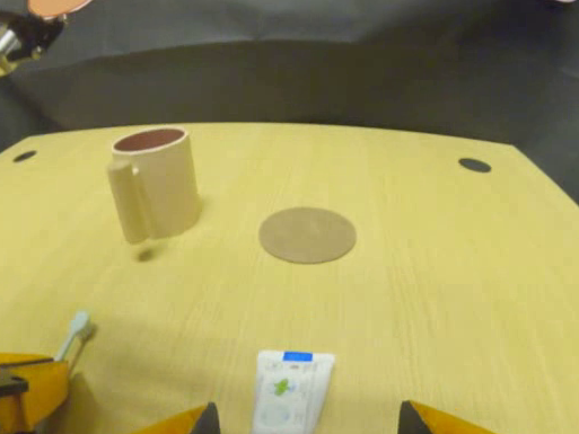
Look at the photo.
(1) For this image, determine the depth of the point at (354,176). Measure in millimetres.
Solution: Maybe 449 millimetres.
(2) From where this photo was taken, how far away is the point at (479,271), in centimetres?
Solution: I'd say 29.0 centimetres.
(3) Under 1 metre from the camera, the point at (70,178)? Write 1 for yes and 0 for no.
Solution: 1
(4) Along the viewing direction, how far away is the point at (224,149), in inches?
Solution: 20.9 inches, roughly.
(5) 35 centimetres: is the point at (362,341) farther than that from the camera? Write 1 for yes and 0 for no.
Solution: 0
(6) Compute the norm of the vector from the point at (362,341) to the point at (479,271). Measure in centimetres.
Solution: About 14.1 centimetres.
